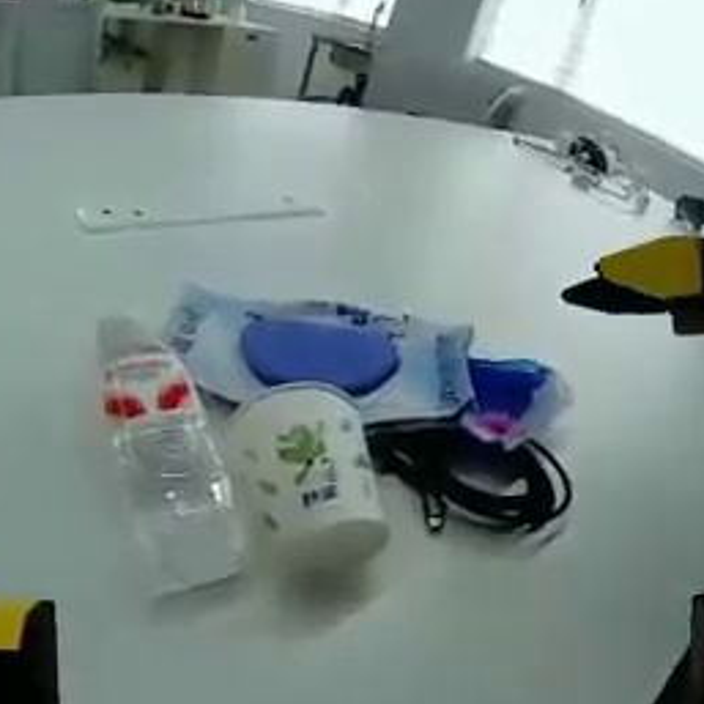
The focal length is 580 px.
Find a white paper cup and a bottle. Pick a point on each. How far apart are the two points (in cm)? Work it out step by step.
White paper cup: at (299, 461), depth: about 26.4 cm
Bottle: at (168, 453), depth: about 24.9 cm
Offset in the image plane: about 5.9 cm
Depth offset = 26.4 - 24.9 = 1.5 cm
Total distance = sqrt(offset in the image plane^2 + depth offset^2) = sqrt(5.9^2 + 1.5^2) = 6.1 cm
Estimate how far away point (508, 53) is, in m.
2.646
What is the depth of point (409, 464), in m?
0.346
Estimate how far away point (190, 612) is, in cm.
23.8
